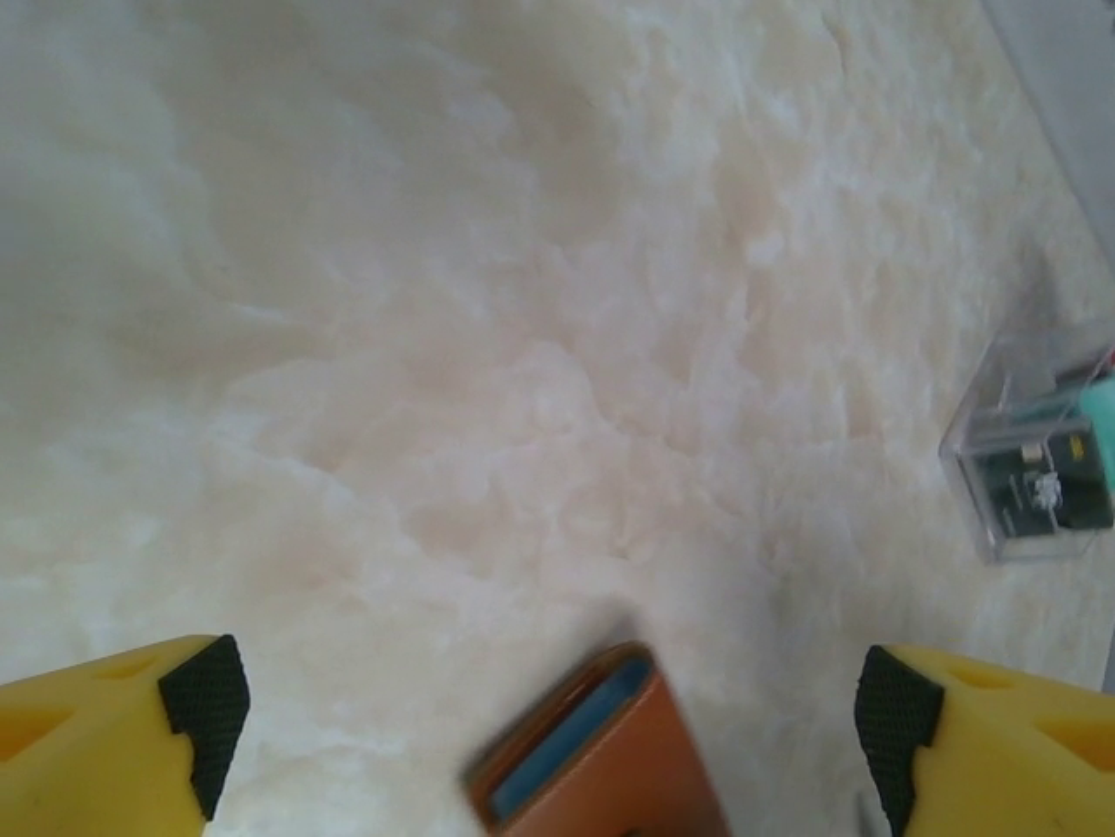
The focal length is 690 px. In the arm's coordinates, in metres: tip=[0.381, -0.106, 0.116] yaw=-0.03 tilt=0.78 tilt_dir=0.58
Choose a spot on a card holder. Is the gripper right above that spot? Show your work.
Card holder: pixel (601, 762)
Spot straight below the gripper: (299, 546)
Error right in the image ≈ 0.084 m
Error up in the image ≈ -0.075 m
Image right, in the arm's axes = (cos(yaw), sin(yaw)) = (cos(-0.03), sin(-0.03)) = (1.000, -0.030)
Image up, in the arm's axes = (-sin(yaw), cos(yaw)) = (0.030, 1.000)
Move = error right * image right + error up * image up = 0.084 * (1.000, -0.030) + (-0.075) * (0.030, 1.000) = (0.082, -0.078) m
Goal = tip + move = (0.381, -0.106) + (0.082, -0.078) = (0.463, -0.184) m
Length of the move = sqrt(0.082^2 + (-0.078)^2) = 0.113 m
Lined up (within 0.02 m)? 0.113 >= 0.02, so no
